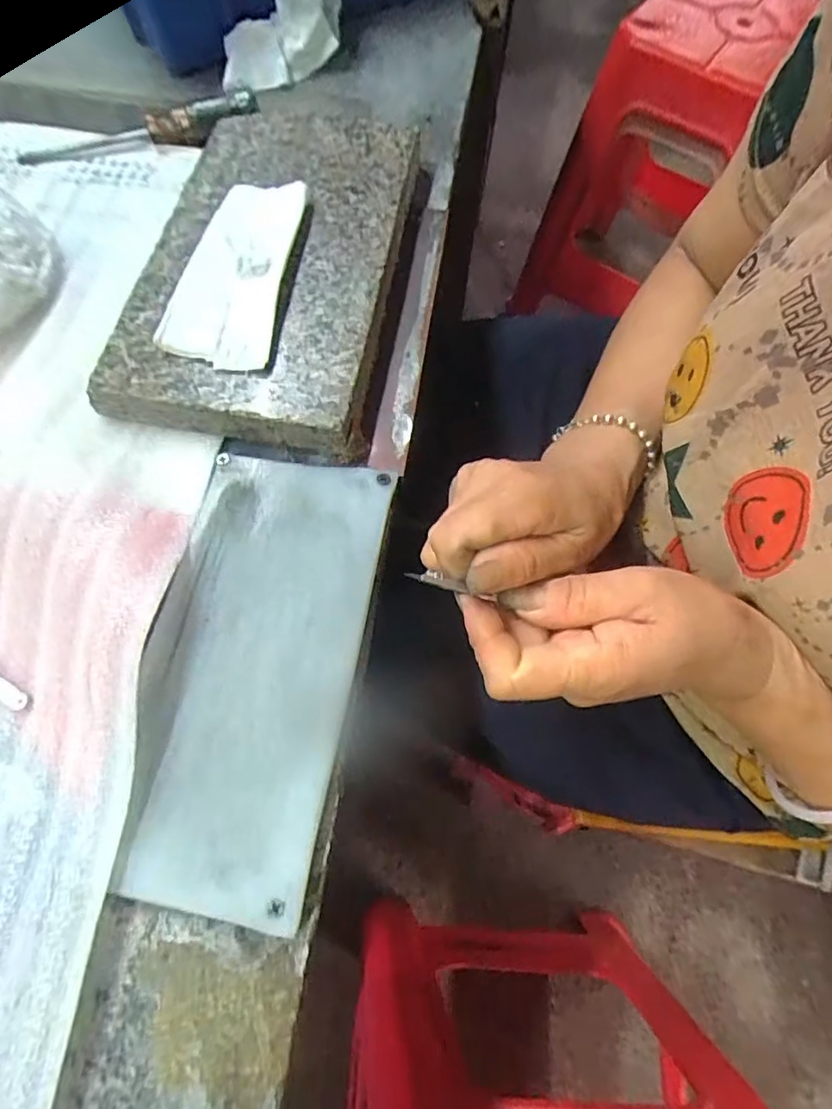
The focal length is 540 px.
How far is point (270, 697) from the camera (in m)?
0.238
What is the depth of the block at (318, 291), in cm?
32.4
